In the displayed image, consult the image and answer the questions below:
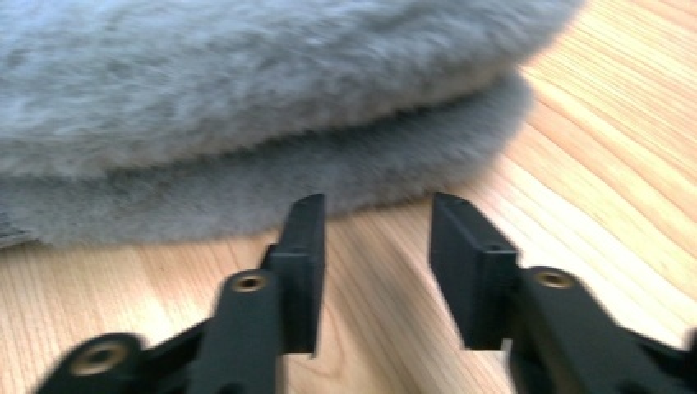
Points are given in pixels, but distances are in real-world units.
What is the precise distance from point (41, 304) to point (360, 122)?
12.2cm

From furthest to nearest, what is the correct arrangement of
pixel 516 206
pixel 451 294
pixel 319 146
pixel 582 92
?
pixel 582 92 > pixel 516 206 > pixel 319 146 > pixel 451 294

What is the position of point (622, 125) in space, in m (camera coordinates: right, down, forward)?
(0.111, -0.029, 0.143)

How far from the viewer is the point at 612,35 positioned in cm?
16.8

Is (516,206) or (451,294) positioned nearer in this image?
(451,294)

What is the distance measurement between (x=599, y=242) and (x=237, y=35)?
0.423 ft

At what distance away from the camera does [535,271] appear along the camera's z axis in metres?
0.067

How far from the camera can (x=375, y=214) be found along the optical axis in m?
0.130

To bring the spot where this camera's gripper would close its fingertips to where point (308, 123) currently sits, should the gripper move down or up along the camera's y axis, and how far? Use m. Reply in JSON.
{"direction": "up", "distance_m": 0.027}

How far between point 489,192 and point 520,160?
0.020 m

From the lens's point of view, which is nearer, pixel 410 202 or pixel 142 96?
pixel 142 96

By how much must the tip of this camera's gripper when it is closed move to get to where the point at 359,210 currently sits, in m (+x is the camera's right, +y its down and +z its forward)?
(-0.005, -0.001, 0.018)

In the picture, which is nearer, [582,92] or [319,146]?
[319,146]

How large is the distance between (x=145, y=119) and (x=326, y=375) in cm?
8.6

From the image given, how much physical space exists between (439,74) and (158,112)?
0.069 meters

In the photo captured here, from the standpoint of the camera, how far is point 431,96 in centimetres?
9.1

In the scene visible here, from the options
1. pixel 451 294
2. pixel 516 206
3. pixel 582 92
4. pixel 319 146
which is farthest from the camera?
pixel 582 92

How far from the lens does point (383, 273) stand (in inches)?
4.69

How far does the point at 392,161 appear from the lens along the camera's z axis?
4.03 inches

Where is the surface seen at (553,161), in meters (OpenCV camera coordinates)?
(0.079, -0.013, 0.137)

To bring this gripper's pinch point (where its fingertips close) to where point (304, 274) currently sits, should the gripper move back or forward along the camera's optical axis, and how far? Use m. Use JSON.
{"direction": "back", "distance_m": 0.043}

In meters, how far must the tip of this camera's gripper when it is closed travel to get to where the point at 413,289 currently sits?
0.027

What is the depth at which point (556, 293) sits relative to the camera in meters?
0.061

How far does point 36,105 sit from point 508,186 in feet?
0.473

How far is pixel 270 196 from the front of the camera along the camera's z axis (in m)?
0.122

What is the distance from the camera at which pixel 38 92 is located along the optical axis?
0.086 m

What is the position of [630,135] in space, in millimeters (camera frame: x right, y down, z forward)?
(112, -24, 141)
